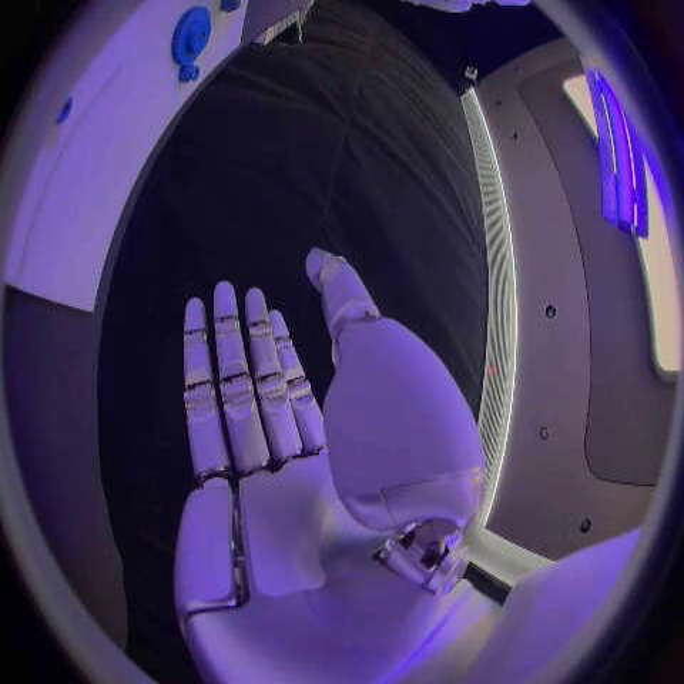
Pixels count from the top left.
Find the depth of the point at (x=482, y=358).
approximately 1098 mm
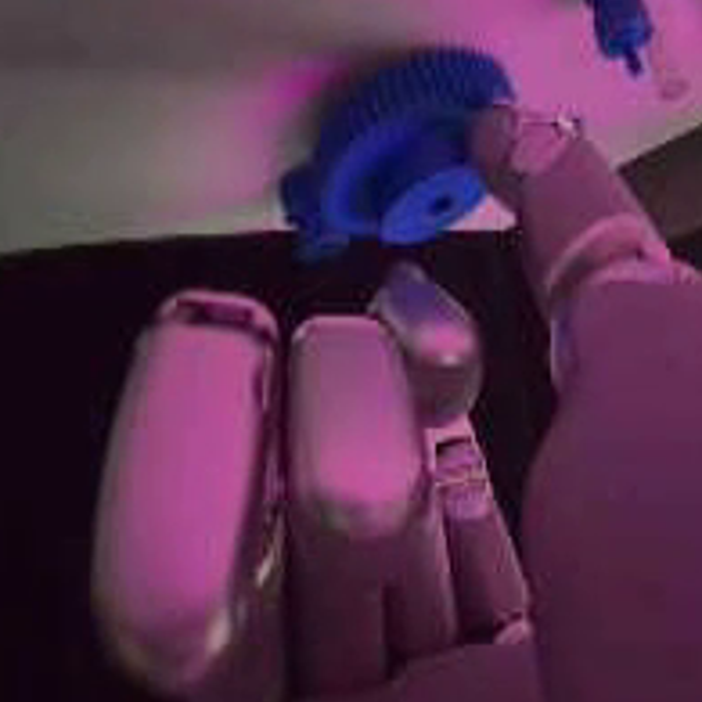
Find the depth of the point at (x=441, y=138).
approximately 118 mm
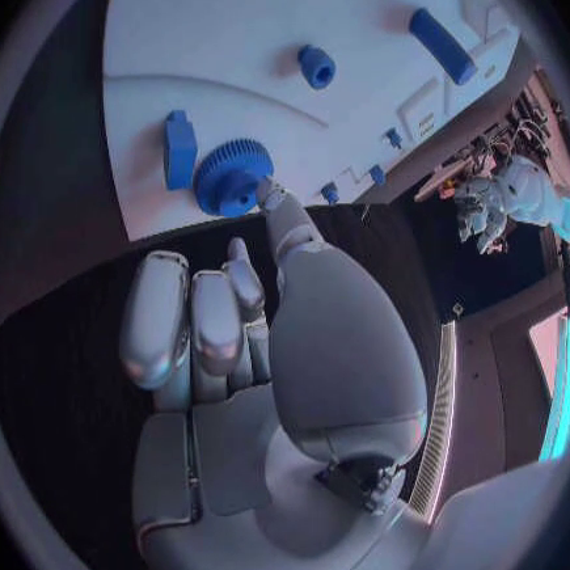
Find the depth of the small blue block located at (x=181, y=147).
approximately 55 mm
